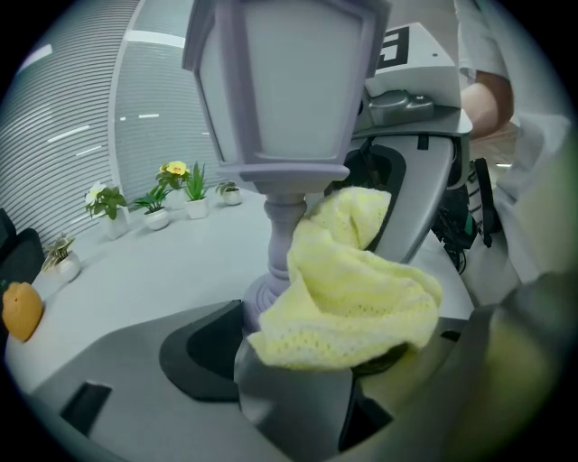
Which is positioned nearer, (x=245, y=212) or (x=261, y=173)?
(x=261, y=173)

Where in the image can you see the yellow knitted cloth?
(351, 291)

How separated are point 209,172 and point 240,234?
2.524 feet

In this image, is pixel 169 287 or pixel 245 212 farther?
pixel 245 212

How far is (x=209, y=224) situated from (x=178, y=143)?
2.225ft

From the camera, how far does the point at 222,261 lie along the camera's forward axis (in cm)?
16.8

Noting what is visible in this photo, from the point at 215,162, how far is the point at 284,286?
3.188 feet

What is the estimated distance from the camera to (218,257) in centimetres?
17.4

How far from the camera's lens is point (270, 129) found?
0.031m

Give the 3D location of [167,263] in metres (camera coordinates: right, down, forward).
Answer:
(-0.174, 0.045, 0.154)

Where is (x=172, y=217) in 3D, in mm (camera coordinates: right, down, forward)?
(-340, -44, 322)

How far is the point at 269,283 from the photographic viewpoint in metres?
0.066

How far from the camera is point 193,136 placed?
1.933 ft

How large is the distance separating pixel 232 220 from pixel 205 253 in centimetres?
12.5

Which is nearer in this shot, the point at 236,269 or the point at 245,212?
the point at 236,269

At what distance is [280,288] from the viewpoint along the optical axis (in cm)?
6.2

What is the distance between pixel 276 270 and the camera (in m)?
0.058

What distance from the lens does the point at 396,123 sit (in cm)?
7.0
